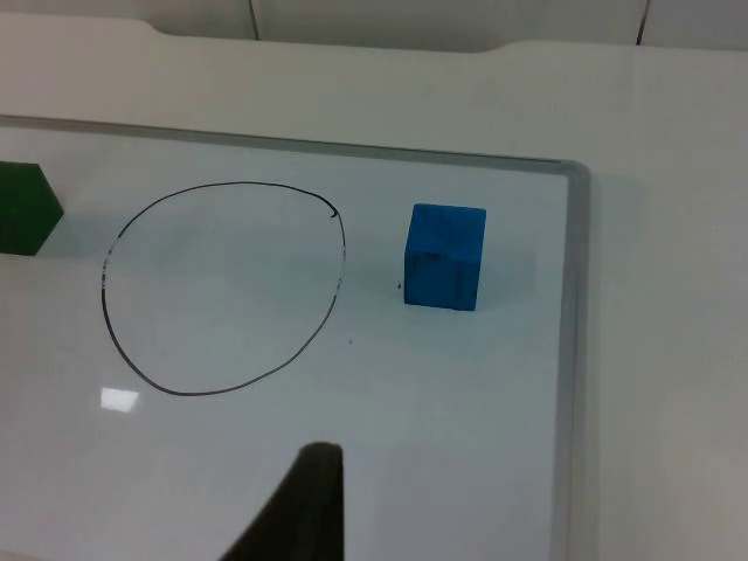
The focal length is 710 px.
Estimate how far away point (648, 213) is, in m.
0.535
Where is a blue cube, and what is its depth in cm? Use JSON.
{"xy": [444, 256], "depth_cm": 44.0}
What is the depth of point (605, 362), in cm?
44.8
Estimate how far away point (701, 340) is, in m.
0.455
